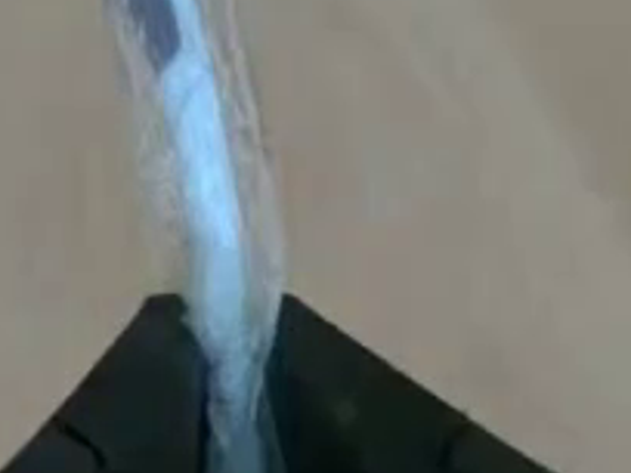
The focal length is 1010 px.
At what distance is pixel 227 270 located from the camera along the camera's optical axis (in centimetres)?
10.7

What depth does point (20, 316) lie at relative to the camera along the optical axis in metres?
0.182

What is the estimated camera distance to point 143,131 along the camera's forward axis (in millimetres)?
206

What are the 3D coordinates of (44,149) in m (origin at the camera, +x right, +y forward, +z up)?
(-0.056, 0.201, 0.018)

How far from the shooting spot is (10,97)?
8.12 inches

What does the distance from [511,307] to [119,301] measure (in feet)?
0.239

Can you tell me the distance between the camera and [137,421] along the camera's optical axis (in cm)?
7.4

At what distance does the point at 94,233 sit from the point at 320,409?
0.122 metres

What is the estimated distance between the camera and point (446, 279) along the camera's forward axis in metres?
0.198

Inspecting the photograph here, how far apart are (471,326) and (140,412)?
0.125 meters

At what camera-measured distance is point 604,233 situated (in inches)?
8.15

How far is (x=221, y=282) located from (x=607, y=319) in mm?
112

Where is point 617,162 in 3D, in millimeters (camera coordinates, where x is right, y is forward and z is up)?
(59, 216, 15)

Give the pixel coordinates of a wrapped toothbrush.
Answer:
(162, 69)

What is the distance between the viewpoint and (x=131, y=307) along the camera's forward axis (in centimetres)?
18.6
